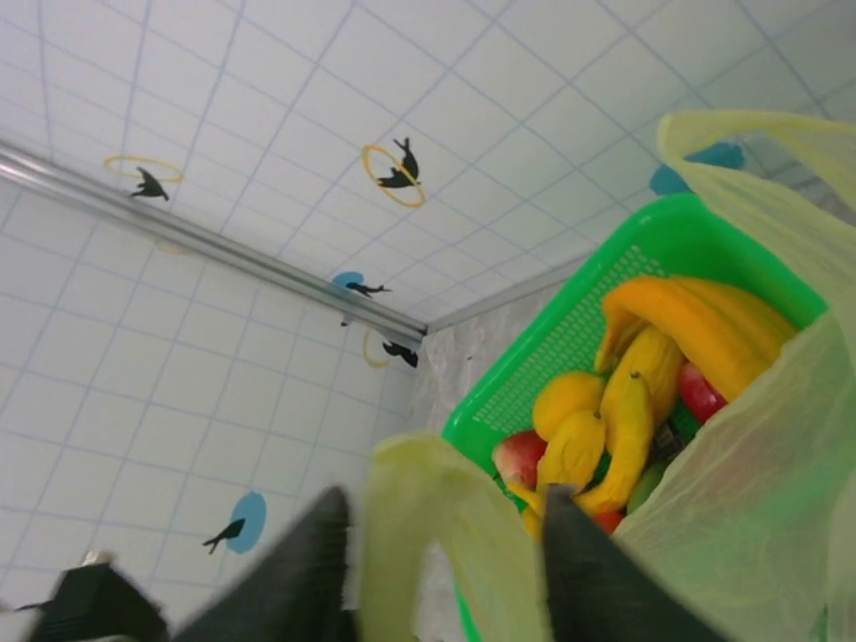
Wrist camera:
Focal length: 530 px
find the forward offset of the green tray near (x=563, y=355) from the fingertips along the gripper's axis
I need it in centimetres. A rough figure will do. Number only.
38
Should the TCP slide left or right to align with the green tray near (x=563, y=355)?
right
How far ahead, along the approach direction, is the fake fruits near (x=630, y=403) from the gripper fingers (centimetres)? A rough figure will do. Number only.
27
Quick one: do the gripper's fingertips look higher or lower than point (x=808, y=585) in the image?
higher
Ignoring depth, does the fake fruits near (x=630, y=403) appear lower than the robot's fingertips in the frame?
no
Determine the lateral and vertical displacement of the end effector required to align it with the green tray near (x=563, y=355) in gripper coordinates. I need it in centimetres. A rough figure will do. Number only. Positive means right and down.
12, 18
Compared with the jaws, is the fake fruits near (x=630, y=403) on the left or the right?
right
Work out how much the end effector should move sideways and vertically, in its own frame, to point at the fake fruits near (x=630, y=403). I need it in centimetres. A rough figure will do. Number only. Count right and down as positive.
15, 16
